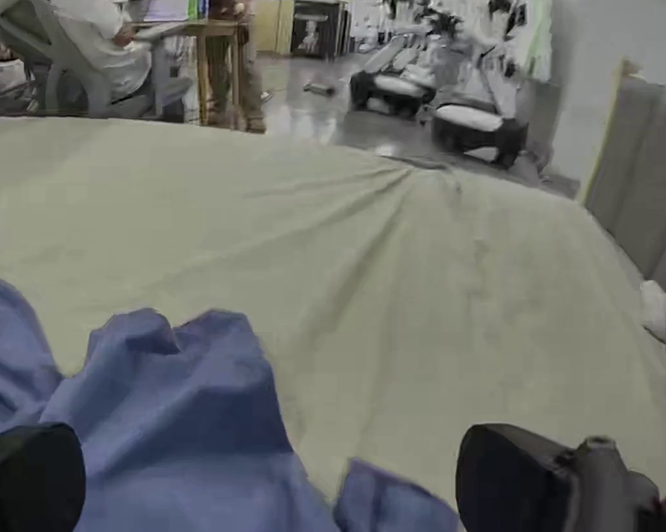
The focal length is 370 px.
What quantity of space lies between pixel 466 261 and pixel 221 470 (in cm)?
41.4

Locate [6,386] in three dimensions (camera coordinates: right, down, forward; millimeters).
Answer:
(-268, 108, 216)

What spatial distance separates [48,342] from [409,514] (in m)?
0.335

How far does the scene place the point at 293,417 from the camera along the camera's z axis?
275 mm

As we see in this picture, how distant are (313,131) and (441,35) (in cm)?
166.2

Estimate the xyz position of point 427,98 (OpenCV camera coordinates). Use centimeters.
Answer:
(94.1, -157.5, 323.6)

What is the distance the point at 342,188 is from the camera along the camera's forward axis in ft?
2.082

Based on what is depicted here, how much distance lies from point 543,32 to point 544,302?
3.057 m

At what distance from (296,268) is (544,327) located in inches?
12.43

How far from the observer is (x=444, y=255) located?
20.01 inches

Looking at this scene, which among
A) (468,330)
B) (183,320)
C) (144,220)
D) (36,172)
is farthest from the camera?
(36,172)

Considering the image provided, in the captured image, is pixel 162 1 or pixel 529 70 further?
pixel 529 70

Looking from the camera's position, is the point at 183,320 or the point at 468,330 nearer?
the point at 183,320

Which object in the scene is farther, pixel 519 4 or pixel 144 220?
pixel 519 4

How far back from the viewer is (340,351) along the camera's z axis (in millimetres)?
339

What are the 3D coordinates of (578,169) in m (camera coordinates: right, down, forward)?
(1.943, -0.706, 2.440)

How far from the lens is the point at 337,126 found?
9.208 ft

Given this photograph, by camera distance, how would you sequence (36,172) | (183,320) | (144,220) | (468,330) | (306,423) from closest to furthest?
1. (306,423)
2. (183,320)
3. (468,330)
4. (144,220)
5. (36,172)

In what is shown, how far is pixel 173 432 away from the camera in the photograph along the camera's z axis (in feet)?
0.723

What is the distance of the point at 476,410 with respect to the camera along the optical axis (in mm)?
306

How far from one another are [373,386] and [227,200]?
35.9cm

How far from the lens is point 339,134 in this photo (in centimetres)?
262.9

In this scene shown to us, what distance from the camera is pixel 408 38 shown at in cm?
302.2
